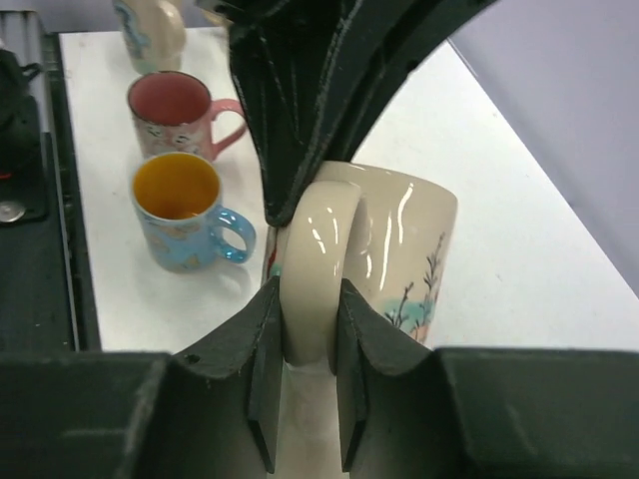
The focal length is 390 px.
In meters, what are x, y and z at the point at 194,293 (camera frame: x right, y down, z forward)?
(-0.139, 0.063, 0.442)

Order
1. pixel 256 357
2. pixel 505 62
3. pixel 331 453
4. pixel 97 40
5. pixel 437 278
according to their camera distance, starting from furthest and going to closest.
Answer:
pixel 505 62 → pixel 97 40 → pixel 437 278 → pixel 331 453 → pixel 256 357

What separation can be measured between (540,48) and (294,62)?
65.9 cm

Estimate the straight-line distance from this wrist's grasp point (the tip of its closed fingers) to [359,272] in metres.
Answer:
0.020

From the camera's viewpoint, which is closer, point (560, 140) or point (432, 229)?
point (432, 229)

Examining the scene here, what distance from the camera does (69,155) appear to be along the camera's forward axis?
0.502 metres

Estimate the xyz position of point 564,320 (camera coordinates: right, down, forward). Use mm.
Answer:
(332, 111, 523)

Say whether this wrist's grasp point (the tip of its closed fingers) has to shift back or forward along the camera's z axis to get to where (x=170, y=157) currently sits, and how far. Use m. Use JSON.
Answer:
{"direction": "forward", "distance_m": 0.242}

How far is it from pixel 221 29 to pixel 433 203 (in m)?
0.664

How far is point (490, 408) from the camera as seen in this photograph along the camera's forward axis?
31 millimetres

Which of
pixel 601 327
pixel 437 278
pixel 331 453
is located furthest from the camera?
pixel 601 327

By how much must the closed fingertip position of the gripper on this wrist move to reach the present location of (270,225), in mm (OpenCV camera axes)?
(-18, -25, 28)

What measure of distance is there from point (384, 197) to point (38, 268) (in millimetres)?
424

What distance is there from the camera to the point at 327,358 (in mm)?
122

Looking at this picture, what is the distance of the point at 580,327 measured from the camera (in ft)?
1.714

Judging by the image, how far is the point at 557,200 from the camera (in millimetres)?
638

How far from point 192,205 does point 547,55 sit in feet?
2.000

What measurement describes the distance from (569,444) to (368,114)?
144 mm

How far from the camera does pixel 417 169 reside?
0.608m

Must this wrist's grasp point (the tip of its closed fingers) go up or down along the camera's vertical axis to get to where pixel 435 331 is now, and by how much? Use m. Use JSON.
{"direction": "down", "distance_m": 0.096}

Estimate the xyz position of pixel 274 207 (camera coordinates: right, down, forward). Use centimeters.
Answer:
(-1.9, -1.3, 17.1)

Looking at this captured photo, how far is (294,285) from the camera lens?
11.8cm

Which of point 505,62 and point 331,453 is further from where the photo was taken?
point 505,62

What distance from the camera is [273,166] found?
6.74 inches

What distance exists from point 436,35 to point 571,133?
2.016 feet

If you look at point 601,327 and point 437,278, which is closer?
point 437,278

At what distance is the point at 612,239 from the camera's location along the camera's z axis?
605mm
